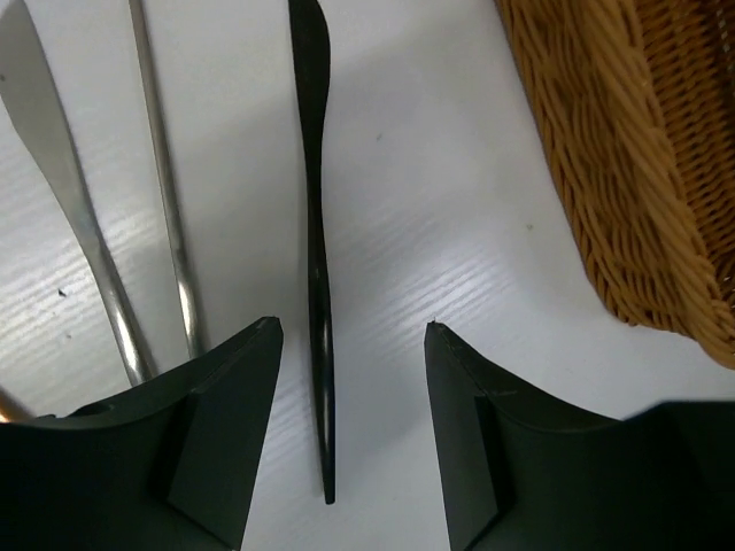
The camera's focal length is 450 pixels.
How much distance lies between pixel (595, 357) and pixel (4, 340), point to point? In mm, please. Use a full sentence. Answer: Taking depth into account, pixel (595, 357) and pixel (4, 340) are 261 millimeters apart.
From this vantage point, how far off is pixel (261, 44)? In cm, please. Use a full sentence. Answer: The depth of pixel (261, 44) is 16.4 centimeters.
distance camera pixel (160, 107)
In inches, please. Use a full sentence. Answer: Measured from the camera, pixel (160, 107) is 6.1 inches away.
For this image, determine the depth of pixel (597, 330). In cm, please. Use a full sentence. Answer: Looking through the camera, pixel (597, 330) is about 23.9 centimeters away.
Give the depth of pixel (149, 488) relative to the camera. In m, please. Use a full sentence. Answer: Looking through the camera, pixel (149, 488) is about 0.065 meters away.
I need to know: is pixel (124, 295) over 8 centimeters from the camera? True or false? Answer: True.
